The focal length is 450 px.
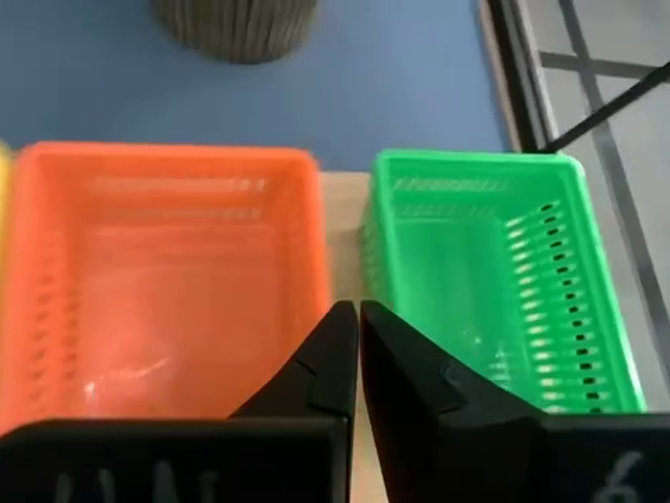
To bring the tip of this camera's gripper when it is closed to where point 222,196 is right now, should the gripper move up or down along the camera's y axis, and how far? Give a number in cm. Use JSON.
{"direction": "up", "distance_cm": 4.5}

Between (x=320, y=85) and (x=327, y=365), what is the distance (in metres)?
0.305

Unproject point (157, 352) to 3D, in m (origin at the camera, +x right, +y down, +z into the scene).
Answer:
(-0.088, 0.050, 0.222)

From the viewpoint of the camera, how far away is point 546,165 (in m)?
0.245

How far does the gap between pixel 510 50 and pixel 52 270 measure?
390 mm

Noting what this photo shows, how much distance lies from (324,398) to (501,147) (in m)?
0.348

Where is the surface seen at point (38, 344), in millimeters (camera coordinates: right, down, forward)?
(-116, 36, 173)

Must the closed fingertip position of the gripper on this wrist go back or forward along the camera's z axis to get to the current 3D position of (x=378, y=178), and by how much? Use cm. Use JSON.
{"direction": "forward", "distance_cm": 10.8}

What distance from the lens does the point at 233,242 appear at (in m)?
0.247

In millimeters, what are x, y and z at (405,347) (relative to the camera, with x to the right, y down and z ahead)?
(13, 17, 81)

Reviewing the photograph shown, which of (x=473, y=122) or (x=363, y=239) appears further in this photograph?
(x=473, y=122)

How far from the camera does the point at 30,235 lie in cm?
16.7

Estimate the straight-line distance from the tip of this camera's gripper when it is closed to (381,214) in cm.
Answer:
11.2

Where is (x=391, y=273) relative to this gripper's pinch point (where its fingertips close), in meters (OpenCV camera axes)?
(0.017, -0.009, 0.096)

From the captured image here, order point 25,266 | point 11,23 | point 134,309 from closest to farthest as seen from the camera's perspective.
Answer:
1. point 25,266
2. point 134,309
3. point 11,23

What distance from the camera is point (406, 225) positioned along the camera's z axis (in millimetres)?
282

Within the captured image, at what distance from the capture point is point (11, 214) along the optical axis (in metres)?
0.165

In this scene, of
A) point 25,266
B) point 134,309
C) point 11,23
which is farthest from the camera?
point 11,23

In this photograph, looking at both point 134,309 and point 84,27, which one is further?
point 84,27

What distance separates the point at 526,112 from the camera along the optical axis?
37.5cm

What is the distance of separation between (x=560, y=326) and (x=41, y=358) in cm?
25.4

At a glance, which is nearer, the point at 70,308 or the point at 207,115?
the point at 70,308

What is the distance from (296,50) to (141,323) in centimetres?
23.6

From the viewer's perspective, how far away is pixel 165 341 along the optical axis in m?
0.224

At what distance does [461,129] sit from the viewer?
1.186ft

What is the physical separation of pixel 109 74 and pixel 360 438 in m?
0.281

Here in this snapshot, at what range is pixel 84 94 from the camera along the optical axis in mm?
294
